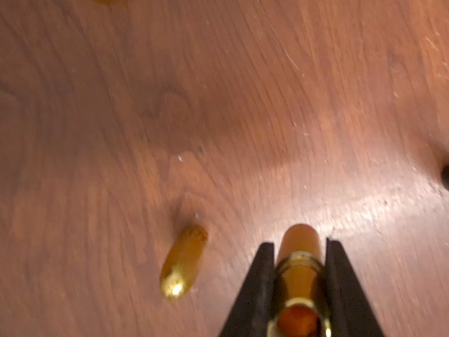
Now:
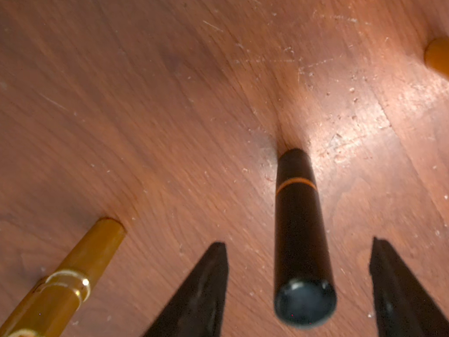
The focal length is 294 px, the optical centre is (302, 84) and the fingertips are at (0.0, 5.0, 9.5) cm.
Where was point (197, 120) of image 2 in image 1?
[393, 113]
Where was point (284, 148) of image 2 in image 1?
out of view
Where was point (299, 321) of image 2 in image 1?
out of view
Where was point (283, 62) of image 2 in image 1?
out of view
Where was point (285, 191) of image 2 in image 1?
out of view
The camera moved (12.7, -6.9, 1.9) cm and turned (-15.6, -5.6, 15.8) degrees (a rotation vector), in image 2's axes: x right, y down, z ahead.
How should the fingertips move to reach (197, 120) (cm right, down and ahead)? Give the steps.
Same point in image 1: (393, 113)
Lens distortion: small
Corrected for the turn = (393, 113) rotated by (15.6, 5.6, -15.8) degrees = (421, 1)
Disparity in x = 421 − 197 = 224 px
Pixels from centre = 421 − 302 = 119 px
Depth = (focal length × move right − pixels from centre × move ahead) ÷ disparity = (294 × 12.7 − 119 × 1.9) ÷ 224 = (3733.8 − 226.1) ÷ 224 = 3507.7 ÷ 224 = 15.7 cm
Right of the camera = (x − centre x) × depth ÷ focal length = (197 − 302) × 15.7 ÷ 294 = -5.6 cm
Down from the camera = (y − centre y) × depth ÷ focal length = (120 − 84) × 15.7 ÷ 294 = 1.9 cm
From the fingertips = (right, down, depth) − fingertips = (-5.6, 1.9, 15.7) − (0.0, 5.0, 9.5) = (-5.6, -3.1, 6.2) cm
If I closed now, would that point be between the fingertips? no
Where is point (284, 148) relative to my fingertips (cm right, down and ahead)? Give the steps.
Same point in image 1: out of view, so can't triangulate
Depth by eye ≈ 16.4 cm
Right of the camera ≈ -1.0 cm
Down from the camera ≈ 3.3 cm
From the fingertips = (right, down, depth) − fingertips = (-1.0, 3.3, 16.4) − (0.0, 5.0, 9.5) = (-1.0, -1.7, 6.9) cm
If I closed now, would that point be between the fingertips? no
